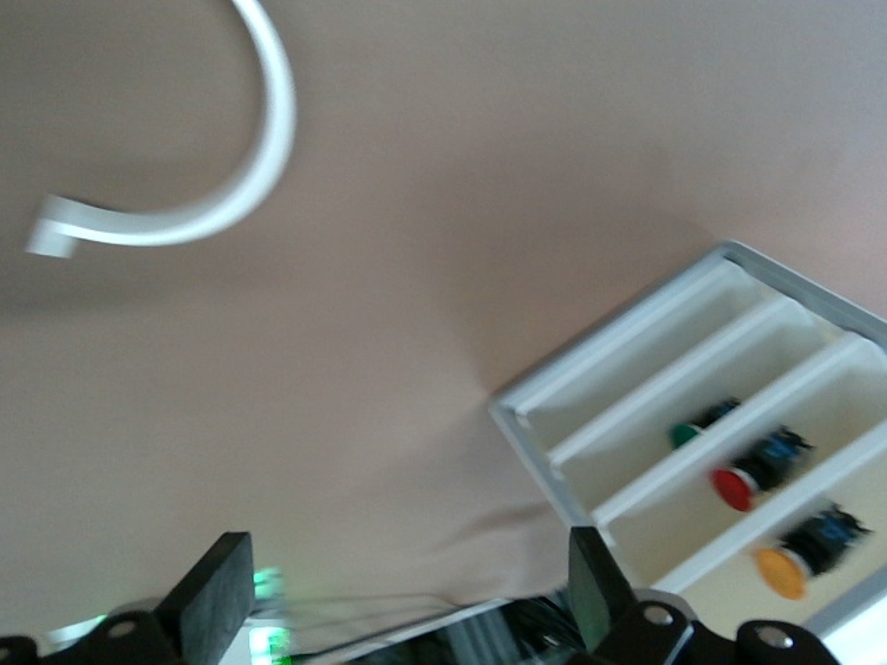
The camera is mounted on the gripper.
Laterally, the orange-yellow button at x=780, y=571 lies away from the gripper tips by 252 mm right.
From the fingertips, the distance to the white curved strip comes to 259 mm.
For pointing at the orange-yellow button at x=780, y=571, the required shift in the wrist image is down.
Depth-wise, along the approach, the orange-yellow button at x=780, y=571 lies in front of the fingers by 213 mm.
